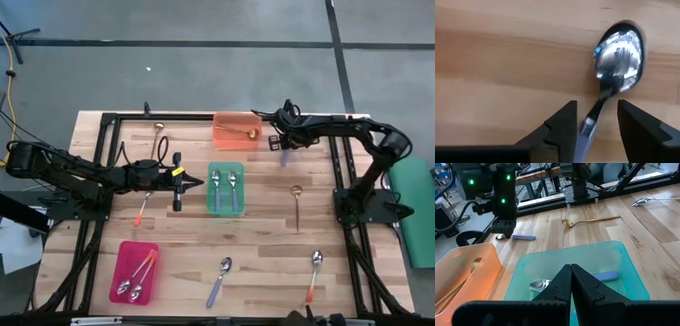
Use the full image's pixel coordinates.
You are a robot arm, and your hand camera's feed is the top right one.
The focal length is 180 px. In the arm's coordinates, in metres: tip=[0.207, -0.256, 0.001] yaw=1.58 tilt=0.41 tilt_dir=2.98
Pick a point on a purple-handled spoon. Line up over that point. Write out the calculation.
Purple-handled spoon: at (619, 60)
Spot straight below the gripper: (596, 105)
Offset right in the image ≈ 0.014 m
Offset up in the image ≈ 0.030 m
Image right, in the arm's axes = (cos(yaw), sin(yaw)) = (cos(1.58), sin(1.58)) = (-0.009, 1.000)
Image up, in the arm's axes = (-sin(yaw), cos(yaw)) = (-1.000, -0.009)
Move = offset right * image right + offset up * image up = 0.014 * (-0.009, 1.000) + 0.030 * (-1.000, -0.009) = (-0.030, 0.014) m
Target = tip + move = (0.207, -0.256) + (-0.030, 0.014) = (0.177, -0.242) m
Length of the move = sqrt((-0.030)^2 + 0.014^2) = 0.033 m
Lined up already (within 0.02 m)? 0.033 >= 0.02, so no
